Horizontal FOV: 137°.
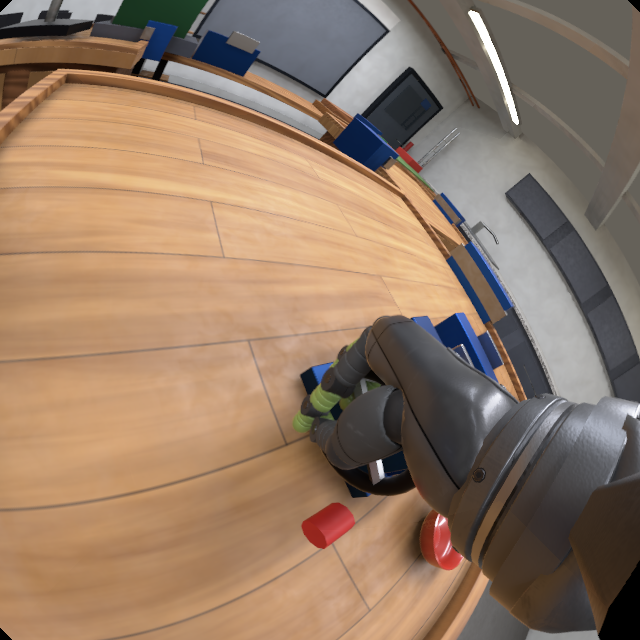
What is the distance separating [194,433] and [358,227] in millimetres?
613

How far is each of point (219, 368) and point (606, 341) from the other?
541.9cm

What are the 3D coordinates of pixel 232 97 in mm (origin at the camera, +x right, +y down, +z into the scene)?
(-1320, -3355, 2898)

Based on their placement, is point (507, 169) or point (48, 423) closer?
point (48, 423)

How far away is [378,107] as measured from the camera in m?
3.762

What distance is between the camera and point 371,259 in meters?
0.604

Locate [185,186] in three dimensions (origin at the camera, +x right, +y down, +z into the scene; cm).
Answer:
(-21.1, -21.0, 34.7)

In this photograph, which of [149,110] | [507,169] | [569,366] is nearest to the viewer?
[149,110]

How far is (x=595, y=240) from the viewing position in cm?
273.8

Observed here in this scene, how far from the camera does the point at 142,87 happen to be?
40.4 cm

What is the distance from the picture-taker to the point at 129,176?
0.931 ft

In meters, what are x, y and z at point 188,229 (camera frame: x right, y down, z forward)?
(-0.174, -0.120, 0.312)

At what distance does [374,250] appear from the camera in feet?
2.120

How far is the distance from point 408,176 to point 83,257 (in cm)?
301.3

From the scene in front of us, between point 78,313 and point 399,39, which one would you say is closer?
point 78,313

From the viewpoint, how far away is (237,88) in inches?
110.36

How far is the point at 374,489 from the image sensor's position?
176 mm

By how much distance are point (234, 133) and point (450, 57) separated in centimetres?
523.7

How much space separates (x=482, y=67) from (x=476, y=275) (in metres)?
4.083

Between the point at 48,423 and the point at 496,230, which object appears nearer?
the point at 48,423

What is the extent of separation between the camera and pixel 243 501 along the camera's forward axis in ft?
0.628

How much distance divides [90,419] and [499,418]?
0.836ft

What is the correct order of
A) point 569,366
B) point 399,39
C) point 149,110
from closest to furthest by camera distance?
point 149,110, point 399,39, point 569,366
